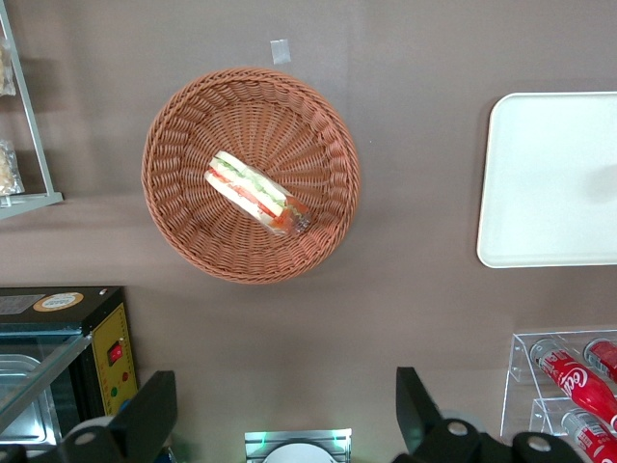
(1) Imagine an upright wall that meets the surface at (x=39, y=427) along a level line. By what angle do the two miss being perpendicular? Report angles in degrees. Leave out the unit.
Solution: 14
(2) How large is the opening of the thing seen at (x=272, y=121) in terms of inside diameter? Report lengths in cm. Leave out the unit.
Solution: 27.3
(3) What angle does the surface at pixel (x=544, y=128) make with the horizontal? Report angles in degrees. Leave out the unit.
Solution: 0
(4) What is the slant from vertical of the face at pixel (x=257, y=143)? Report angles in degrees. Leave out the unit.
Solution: 88
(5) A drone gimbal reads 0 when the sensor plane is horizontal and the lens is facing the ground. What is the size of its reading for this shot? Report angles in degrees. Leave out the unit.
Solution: 15
